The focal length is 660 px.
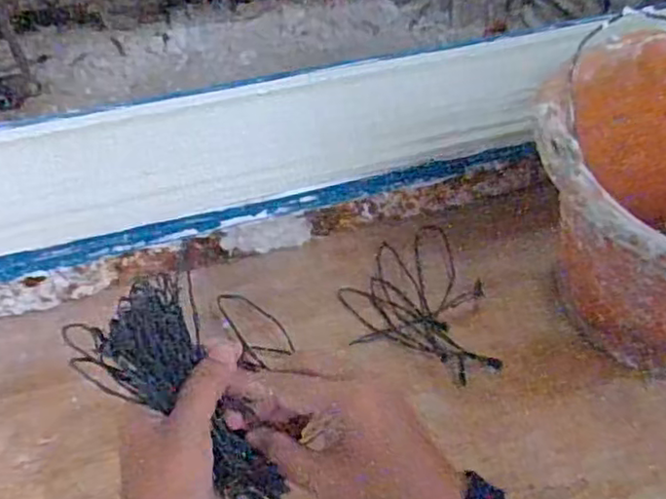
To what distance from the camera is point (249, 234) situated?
0.53 metres

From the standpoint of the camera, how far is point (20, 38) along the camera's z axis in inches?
84.09

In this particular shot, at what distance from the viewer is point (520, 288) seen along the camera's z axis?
0.52 meters

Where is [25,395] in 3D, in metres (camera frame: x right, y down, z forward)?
(-0.217, 0.103, 0.466)

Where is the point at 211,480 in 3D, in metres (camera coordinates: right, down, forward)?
(-0.063, 0.120, 0.341)

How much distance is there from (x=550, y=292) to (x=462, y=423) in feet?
0.45

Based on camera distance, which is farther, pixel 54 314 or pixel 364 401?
pixel 54 314

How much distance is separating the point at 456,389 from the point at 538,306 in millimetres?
102

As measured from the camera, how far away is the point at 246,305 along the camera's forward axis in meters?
0.52

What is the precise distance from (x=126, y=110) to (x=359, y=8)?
6.965 feet

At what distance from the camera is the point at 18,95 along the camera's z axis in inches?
85.36

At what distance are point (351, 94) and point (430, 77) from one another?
75mm

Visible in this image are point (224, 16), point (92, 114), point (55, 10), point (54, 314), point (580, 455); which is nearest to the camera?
point (580, 455)

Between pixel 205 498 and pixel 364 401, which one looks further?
pixel 364 401

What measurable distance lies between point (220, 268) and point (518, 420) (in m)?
0.26

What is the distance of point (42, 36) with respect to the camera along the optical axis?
2165 millimetres

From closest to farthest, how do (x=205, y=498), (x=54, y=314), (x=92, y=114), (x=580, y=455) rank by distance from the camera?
(x=205, y=498), (x=580, y=455), (x=54, y=314), (x=92, y=114)

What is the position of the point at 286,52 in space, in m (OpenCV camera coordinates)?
(-0.178, -0.758, 2.535)

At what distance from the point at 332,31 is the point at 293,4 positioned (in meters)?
0.18

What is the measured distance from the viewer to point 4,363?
488 mm

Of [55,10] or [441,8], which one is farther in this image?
[441,8]

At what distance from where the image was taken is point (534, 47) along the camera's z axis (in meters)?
0.62

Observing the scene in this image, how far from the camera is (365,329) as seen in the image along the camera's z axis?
50.3cm
